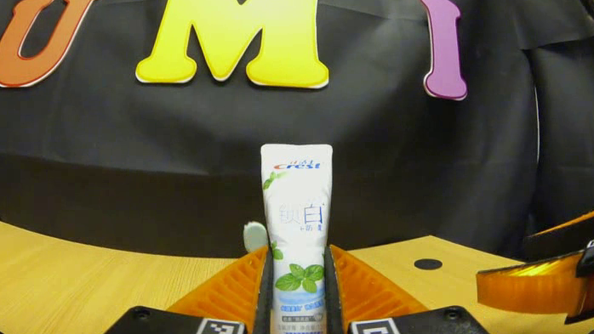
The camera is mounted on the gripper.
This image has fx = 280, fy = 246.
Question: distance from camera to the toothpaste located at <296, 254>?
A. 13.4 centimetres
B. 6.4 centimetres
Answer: A. 13.4 centimetres

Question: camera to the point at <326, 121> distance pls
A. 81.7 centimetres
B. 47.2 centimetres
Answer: B. 47.2 centimetres

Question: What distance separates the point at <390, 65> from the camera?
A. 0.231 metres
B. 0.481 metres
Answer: B. 0.481 metres

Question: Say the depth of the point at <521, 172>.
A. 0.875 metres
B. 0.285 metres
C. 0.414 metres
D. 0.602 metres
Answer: D. 0.602 metres

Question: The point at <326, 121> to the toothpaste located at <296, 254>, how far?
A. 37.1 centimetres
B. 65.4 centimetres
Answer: A. 37.1 centimetres

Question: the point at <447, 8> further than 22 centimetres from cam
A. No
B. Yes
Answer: B. Yes

